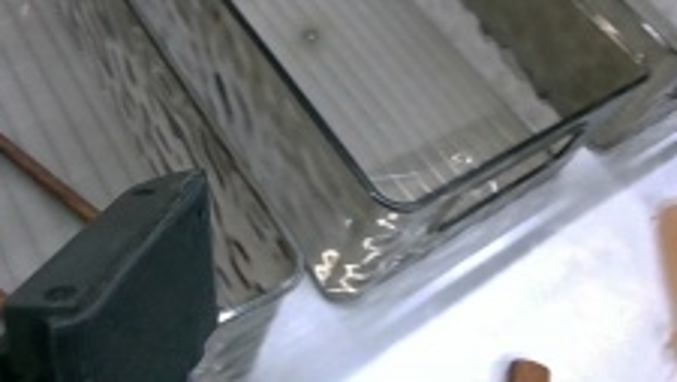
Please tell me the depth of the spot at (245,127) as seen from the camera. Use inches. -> approximately 10.1 in
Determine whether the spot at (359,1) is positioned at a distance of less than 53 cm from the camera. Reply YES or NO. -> YES
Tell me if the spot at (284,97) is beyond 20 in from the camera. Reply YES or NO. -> NO
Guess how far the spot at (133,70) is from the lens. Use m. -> approximately 0.240 m
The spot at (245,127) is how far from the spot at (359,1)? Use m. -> approximately 0.139 m
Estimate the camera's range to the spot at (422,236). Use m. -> approximately 0.242 m
